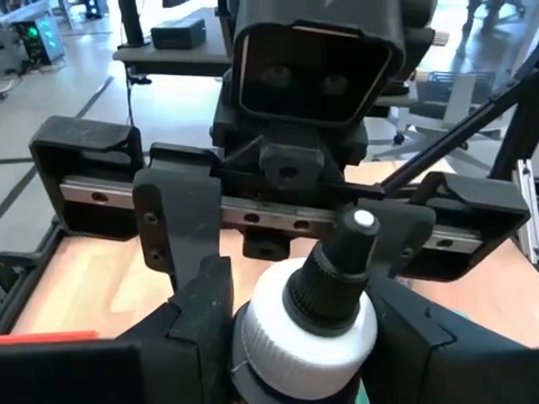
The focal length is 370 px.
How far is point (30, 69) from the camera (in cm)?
380.8
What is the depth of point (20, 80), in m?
3.591
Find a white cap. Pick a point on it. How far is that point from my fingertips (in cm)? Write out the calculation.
Where the fingertips would meet: pixel (287, 269), depth: about 11.0 cm
White cap: pixel (307, 364), depth: about 6.6 cm
Ahead = object depth - fingertip depth = 6.6 - 11.0 = -4.4 cm
Right of the fingertips: about 0.0 cm
Down from the fingertips: about 1.0 cm
Total distance = sqrt(ahead^2 + right^2 + down^2) = sqrt((-4.4)^2 + 0.0^2 + 1.0^2) = 4.5 cm
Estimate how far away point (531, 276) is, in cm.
48.6
